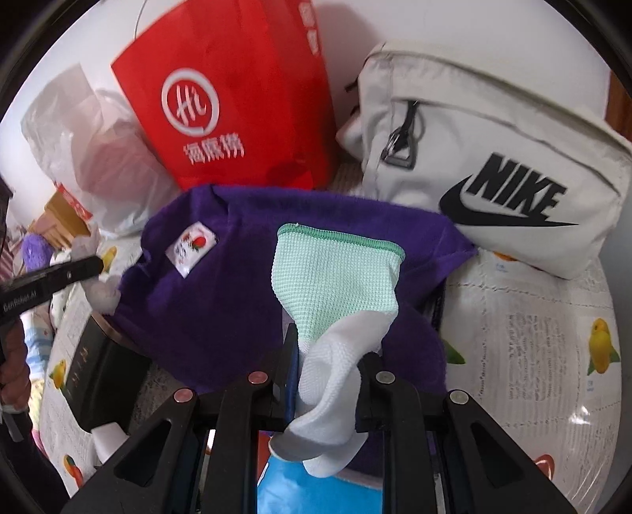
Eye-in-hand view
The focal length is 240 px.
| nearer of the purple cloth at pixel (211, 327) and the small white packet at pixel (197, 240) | the purple cloth |
